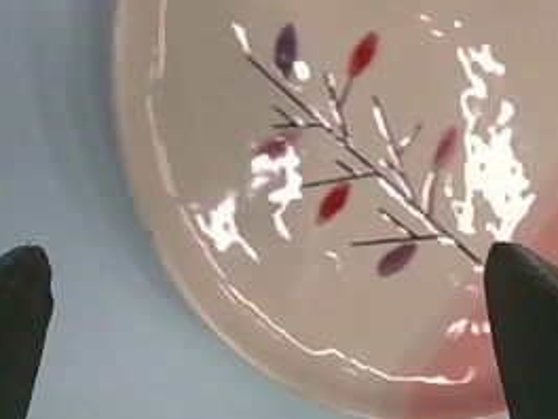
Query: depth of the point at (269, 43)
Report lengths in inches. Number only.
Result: 8.0
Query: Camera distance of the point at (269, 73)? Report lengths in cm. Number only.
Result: 20.6
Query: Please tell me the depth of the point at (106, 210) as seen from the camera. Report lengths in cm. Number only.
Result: 21.0
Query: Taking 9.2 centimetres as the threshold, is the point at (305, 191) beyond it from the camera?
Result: yes
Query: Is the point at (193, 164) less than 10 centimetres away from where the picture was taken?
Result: no
